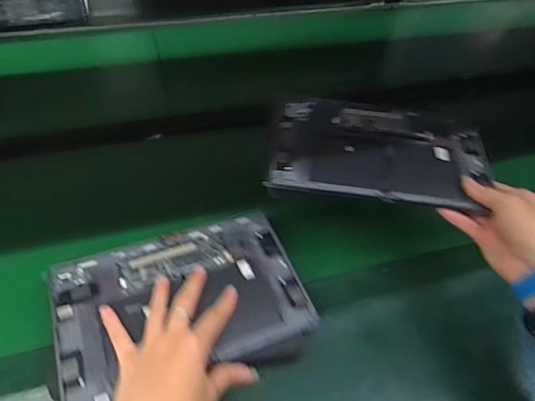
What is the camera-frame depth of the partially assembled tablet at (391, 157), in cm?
52.3
